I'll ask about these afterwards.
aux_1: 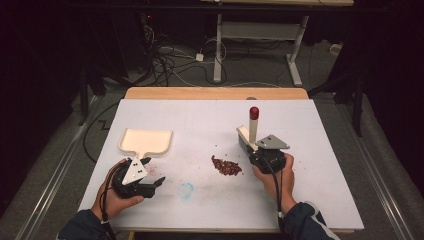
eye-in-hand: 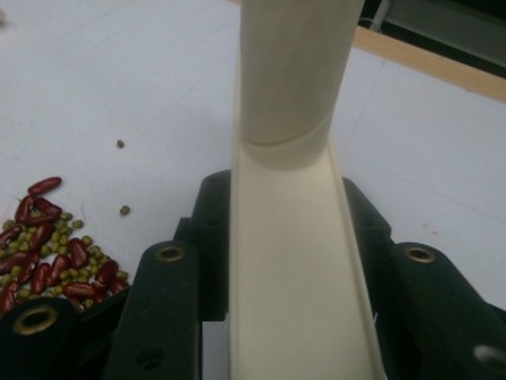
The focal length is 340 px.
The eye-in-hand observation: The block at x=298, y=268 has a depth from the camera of 0.08 metres.
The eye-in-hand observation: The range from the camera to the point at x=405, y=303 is 0.06 metres.
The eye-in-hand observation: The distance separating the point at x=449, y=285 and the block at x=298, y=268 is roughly 0.03 metres.
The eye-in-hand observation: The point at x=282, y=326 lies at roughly 0.07 metres from the camera.
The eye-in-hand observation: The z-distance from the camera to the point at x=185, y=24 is 0.31 metres.
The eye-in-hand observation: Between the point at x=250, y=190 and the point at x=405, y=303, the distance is 0.04 metres.
